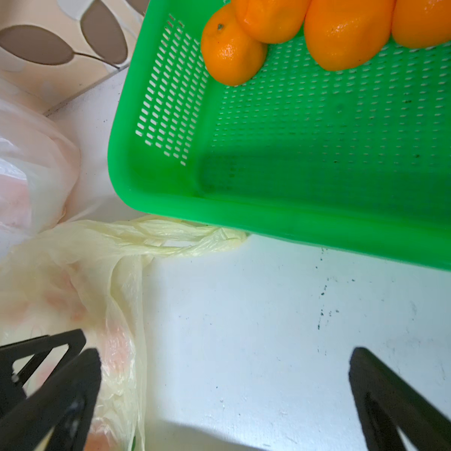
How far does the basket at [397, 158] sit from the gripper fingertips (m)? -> about 0.214 meters
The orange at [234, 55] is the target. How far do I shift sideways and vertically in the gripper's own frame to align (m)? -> 0.010 meters to the right and 0.114 meters up
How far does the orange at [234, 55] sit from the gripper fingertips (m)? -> about 0.270 meters
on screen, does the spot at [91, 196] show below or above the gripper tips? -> above
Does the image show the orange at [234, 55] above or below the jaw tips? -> above
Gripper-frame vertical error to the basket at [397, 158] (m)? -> 0.036 meters up
